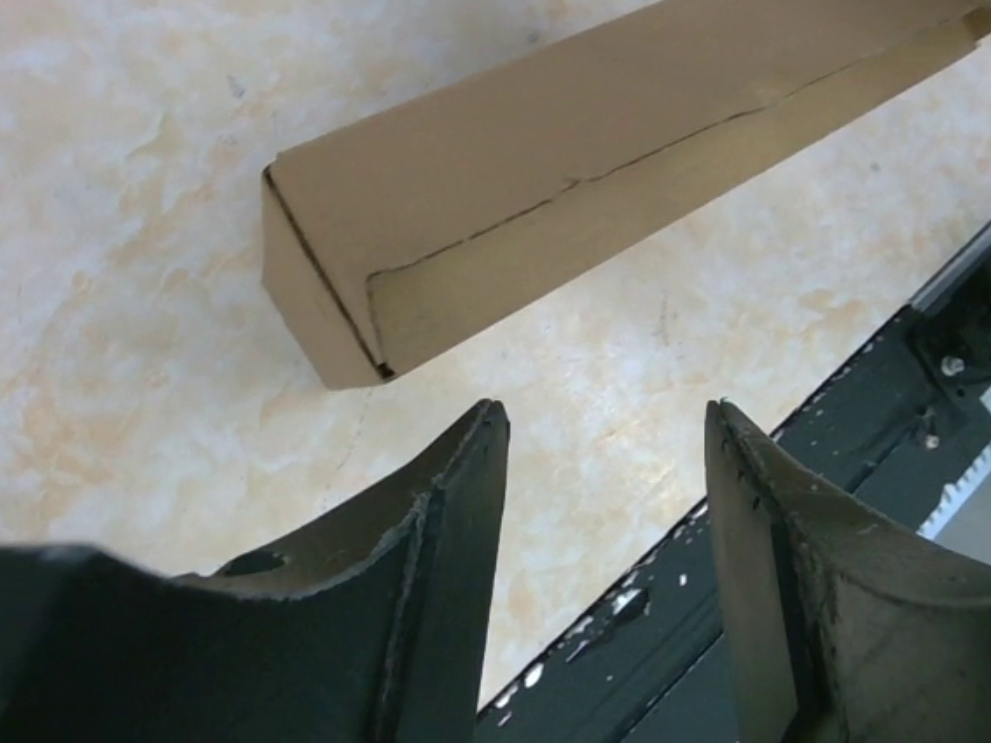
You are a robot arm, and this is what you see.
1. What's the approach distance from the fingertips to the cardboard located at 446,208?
5.0 centimeters.
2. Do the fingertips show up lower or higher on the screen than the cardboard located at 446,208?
Lower.
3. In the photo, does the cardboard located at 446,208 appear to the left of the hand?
yes
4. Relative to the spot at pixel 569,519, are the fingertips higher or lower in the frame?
Higher.
